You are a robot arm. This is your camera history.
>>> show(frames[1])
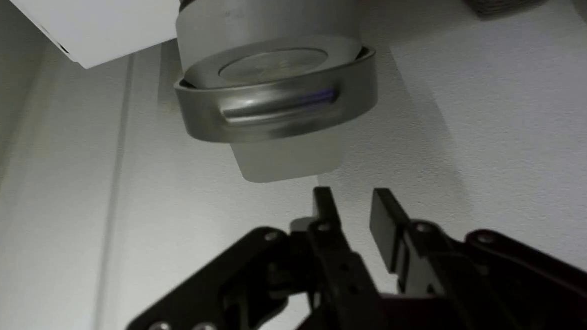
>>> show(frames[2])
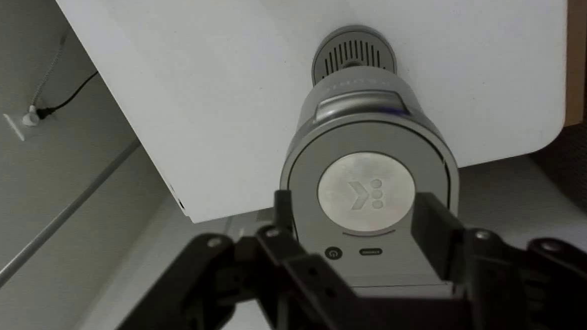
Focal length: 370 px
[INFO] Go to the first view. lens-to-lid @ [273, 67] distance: 7.6 inches
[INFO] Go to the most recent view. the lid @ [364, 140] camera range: 8.7 inches
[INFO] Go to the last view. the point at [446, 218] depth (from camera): 5.5 inches
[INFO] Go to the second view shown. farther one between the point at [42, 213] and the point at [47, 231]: The point at [42, 213]
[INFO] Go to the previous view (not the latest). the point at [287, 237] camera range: 4.8 inches
